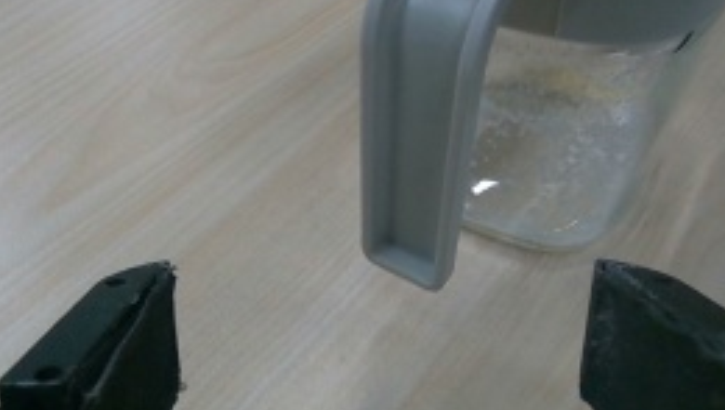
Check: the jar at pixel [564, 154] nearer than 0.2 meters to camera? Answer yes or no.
yes
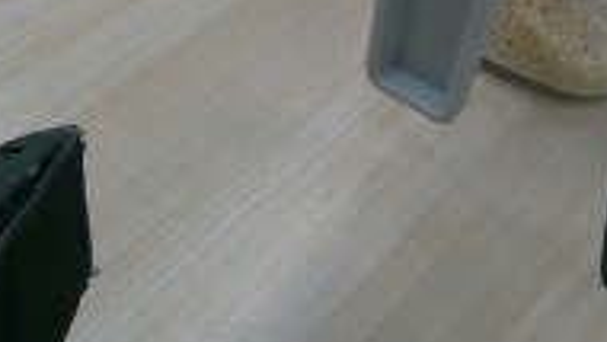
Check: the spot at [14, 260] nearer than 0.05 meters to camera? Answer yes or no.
no
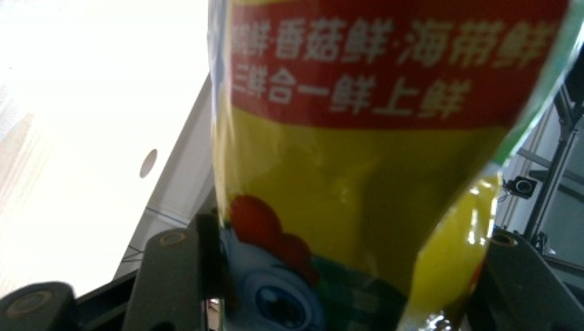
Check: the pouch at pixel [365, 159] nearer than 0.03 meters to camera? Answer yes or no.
no
